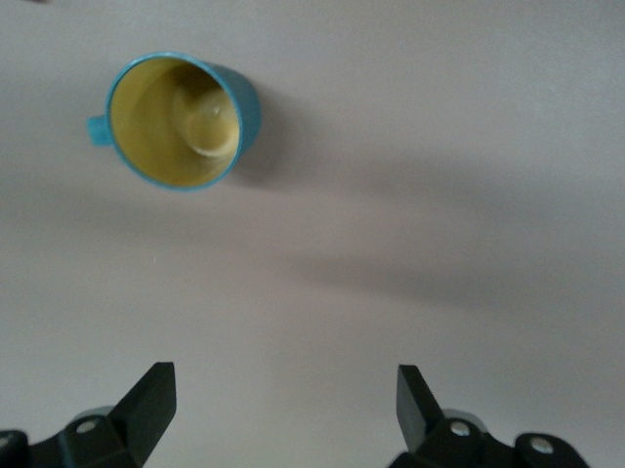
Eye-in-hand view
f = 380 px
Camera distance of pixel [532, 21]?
28.6 cm
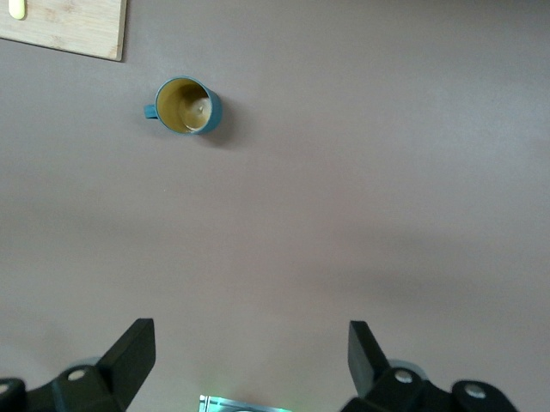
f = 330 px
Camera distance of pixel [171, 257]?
62.5 cm
